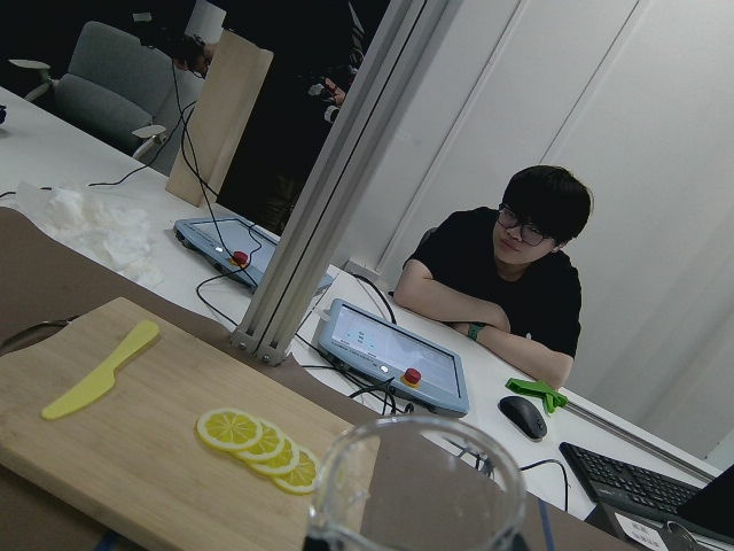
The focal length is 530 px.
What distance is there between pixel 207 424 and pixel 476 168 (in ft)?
6.921

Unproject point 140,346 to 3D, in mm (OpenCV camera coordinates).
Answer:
(-228, 72, 531)

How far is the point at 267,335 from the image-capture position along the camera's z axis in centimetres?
62.6

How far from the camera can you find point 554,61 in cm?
222.8

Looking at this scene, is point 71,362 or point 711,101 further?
point 711,101

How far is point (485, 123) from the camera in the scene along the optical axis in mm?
2338

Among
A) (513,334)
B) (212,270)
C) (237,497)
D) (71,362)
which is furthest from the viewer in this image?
(513,334)

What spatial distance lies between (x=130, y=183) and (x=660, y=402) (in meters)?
2.235

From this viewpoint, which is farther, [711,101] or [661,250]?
[661,250]

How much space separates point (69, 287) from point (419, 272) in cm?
84.8

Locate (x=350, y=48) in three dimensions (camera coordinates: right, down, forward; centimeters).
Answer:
(-3.9, -48.2, 113.8)

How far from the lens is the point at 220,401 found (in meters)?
0.524

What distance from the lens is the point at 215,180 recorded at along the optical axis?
127.7 centimetres

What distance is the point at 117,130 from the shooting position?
7.377 ft

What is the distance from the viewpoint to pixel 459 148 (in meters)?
2.383

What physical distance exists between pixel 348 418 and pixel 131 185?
85.7 cm

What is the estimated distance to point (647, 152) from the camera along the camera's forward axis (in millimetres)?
2286

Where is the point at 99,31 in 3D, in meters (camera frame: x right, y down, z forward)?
(-1.124, -1.011, 2.208)

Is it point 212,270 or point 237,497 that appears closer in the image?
point 237,497

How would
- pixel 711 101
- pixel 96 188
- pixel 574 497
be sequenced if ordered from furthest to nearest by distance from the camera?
pixel 711 101
pixel 96 188
pixel 574 497

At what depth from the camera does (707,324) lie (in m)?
2.222

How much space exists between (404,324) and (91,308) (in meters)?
0.754

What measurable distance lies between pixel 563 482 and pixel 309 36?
1005 mm
